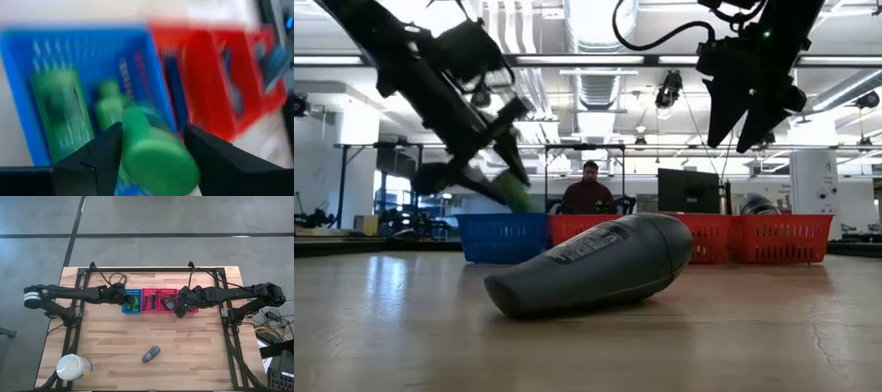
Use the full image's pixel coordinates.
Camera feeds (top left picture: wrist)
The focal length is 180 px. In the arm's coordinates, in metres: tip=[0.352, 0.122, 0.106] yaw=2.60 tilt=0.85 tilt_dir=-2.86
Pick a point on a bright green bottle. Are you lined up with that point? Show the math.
Bright green bottle: pixel (149, 144)
Going straight down, the gripper lands at: (90, 134)
Gap right in the picture ≈ -0.023 m, ignoring height (the point only appears right of the landing spot because of the viewpoint)
Gap up in the picture ≈ -0.008 m
Picture right, in the arm's axes = (cos(yaw), sin(yaw)) = (cos(2.60), sin(2.60)) = (-0.857, 0.516)
Picture up, in the arm's axes = (-sin(yaw), cos(yaw)) = (-0.516, -0.857)
Move = gap right · picture right + gap up · picture up = -0.023 · (-0.857, 0.516) + (-0.008) · (-0.516, -0.857) = (0.024, -0.005) m
Target = tip + move = (0.352, 0.122) + (0.024, -0.005) = (0.376, 0.117) m
Length of the move = √(0.024² + (-0.005)²) = 0.025 m
Lined up (within 0.02 m)? 0.025 ≥ 0.02, so no
